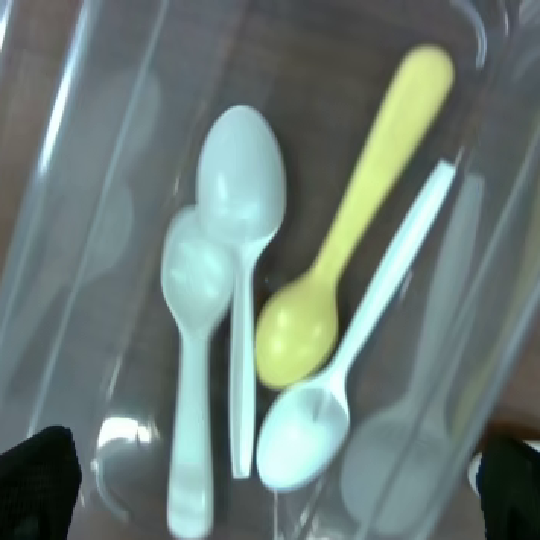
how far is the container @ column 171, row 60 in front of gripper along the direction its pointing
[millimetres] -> Around 168 millimetres.
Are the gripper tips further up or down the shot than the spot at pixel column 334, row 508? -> Up.
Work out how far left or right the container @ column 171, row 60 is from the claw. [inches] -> 1.9 inches to the left.
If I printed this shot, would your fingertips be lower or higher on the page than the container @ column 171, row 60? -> Lower.
